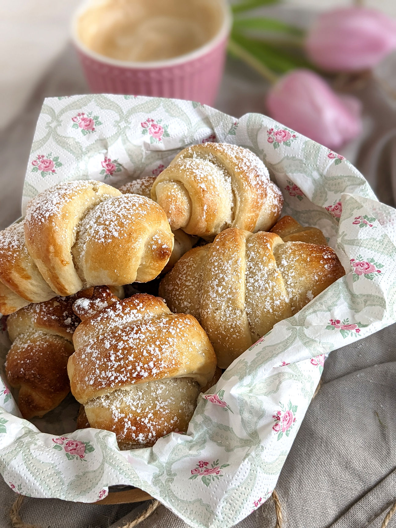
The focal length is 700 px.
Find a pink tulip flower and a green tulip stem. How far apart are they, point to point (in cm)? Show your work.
Pink tulip flower: pixel (314, 108), depth: about 43.3 cm
Green tulip stem: pixel (252, 61), depth: about 49.4 cm
Difference in the image plane: about 5.8 cm
Depth difference = 49.4 - 43.3 = 6.1 cm
Total distance = sqrt(difference in the image plane^2 + depth difference^2) = sqrt(5.8^2 + 6.1^2) = 8.4 cm
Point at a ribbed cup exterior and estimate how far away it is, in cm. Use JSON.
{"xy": [160, 78], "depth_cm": 40.8}
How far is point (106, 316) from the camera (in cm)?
28.5
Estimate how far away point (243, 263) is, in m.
0.29
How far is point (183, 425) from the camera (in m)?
0.28
